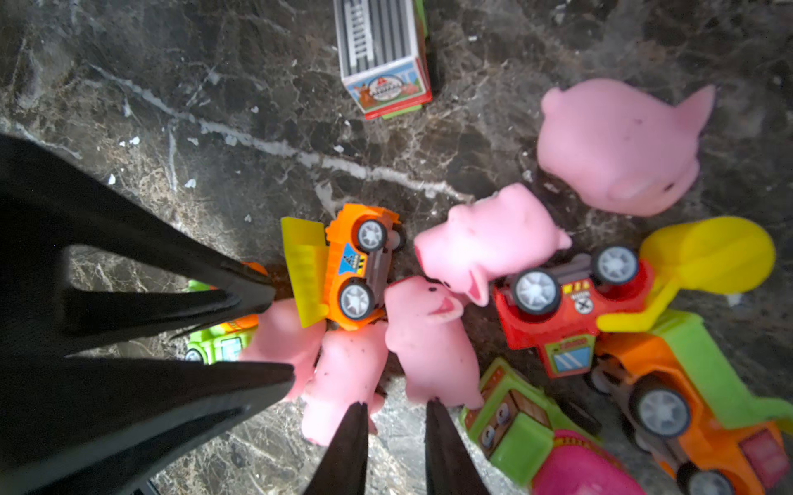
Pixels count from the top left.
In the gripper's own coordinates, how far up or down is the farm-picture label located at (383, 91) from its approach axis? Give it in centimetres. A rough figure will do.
9 cm up.
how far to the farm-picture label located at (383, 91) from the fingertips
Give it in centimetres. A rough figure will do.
10 cm.
